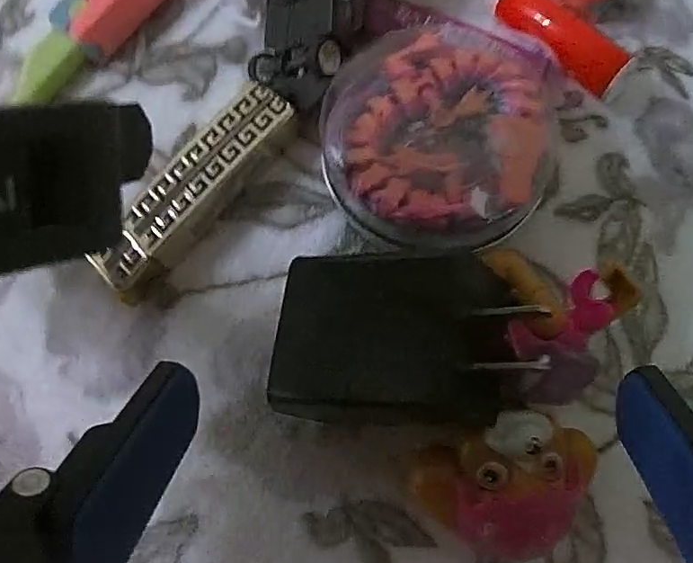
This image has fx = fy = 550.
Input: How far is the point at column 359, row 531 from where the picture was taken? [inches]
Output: 6 in
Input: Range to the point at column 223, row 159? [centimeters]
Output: 17 cm
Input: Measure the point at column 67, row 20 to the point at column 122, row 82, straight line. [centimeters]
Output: 4 cm
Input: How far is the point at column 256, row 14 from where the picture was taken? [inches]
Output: 7 in
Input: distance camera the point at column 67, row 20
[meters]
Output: 0.19 m
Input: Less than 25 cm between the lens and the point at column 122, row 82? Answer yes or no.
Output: yes
